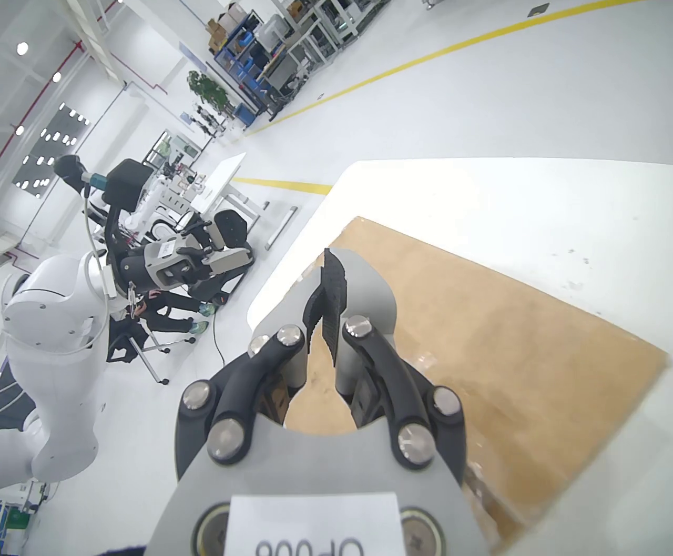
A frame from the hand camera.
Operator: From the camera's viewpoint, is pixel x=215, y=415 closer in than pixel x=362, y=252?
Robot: Yes.
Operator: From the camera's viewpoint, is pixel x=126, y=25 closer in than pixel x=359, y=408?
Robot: No.
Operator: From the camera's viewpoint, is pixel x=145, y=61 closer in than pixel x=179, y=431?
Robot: No.
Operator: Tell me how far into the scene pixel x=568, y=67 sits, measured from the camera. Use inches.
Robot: ~41.4in.
